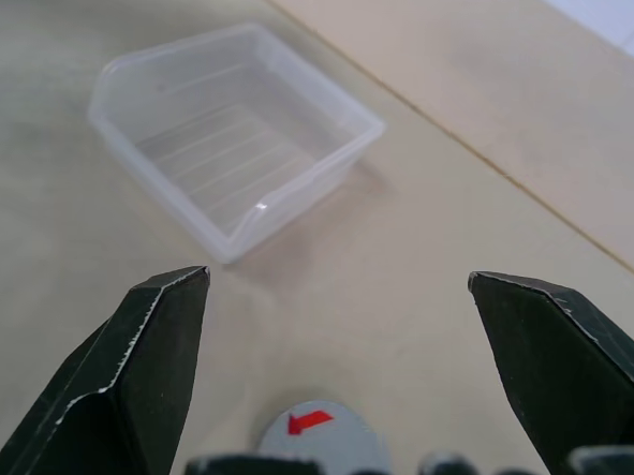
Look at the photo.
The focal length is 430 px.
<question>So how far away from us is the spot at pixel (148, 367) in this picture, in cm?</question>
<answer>Its depth is about 6.5 cm.</answer>
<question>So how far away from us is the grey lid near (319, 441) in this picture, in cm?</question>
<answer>Close to 15.4 cm.</answer>
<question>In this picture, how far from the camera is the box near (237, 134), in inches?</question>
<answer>Somewhere near 9.7 in.</answer>
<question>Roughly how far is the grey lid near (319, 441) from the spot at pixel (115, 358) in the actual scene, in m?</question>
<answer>Just about 0.114 m.</answer>
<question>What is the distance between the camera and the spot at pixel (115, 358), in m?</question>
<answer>That's 0.061 m.</answer>
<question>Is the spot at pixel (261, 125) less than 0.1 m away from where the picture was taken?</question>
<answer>No.</answer>
